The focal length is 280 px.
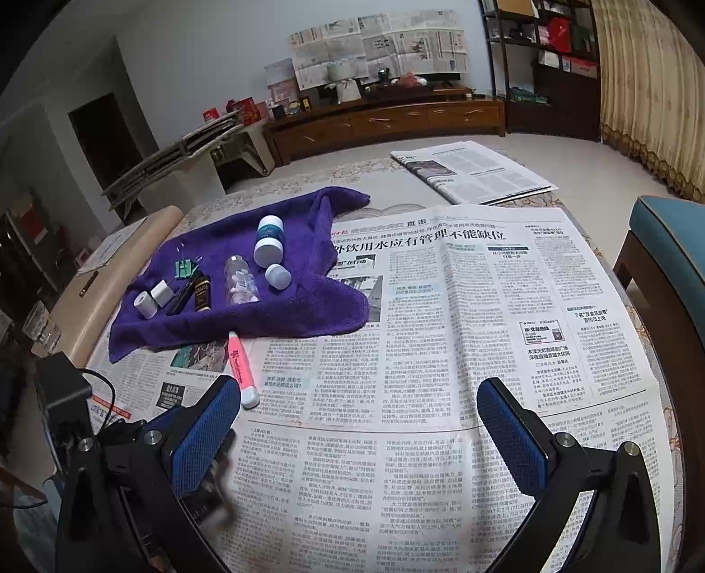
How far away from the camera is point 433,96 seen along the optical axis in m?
1.644

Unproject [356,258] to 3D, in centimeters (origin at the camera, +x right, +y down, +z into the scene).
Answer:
(0.5, -3.1, 31.2)

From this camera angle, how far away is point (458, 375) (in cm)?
18.8

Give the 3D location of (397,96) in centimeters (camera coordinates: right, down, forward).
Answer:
(30.7, -135.2, 162.1)

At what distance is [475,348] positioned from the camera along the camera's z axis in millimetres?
196

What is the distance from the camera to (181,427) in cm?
6.7

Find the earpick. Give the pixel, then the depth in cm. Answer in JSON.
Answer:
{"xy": [241, 368], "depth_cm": 22.6}

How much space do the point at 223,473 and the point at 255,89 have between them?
2704 millimetres

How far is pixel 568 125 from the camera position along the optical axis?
1.512 m

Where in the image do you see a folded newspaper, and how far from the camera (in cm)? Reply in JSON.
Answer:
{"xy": [471, 175], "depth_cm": 39.6}

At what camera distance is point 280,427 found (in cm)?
19.1

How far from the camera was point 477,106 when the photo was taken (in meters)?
1.561

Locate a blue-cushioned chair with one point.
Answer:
(674, 262)

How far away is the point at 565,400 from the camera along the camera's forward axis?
0.144 m

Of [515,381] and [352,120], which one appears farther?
[352,120]

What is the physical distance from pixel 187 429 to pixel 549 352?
0.233m

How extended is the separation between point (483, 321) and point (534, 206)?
0.219 m

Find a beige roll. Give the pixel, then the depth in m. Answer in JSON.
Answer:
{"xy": [122, 265], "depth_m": 0.445}

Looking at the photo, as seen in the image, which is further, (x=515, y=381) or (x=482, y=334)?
(x=482, y=334)

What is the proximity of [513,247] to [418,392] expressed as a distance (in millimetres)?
193

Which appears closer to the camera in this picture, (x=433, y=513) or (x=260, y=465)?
(x=433, y=513)
